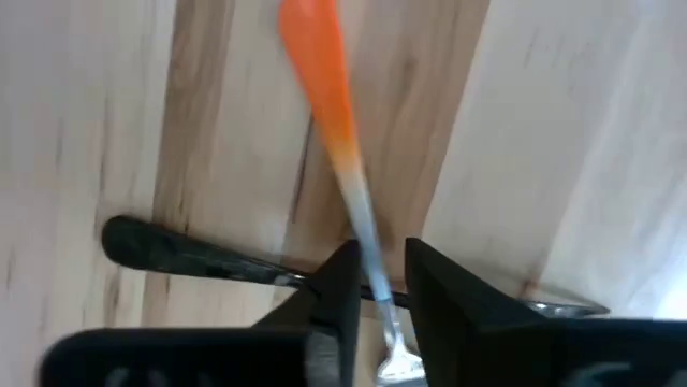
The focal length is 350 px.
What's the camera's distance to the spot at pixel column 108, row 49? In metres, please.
Maybe 0.10 metres.
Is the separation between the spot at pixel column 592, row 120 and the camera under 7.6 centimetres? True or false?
False.
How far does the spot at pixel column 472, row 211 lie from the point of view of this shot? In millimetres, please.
It's about 113 millimetres away.
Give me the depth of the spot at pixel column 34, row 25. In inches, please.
About 4 inches from the camera.
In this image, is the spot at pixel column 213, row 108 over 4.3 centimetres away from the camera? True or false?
True.
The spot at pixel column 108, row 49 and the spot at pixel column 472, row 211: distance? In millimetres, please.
Around 122 millimetres.
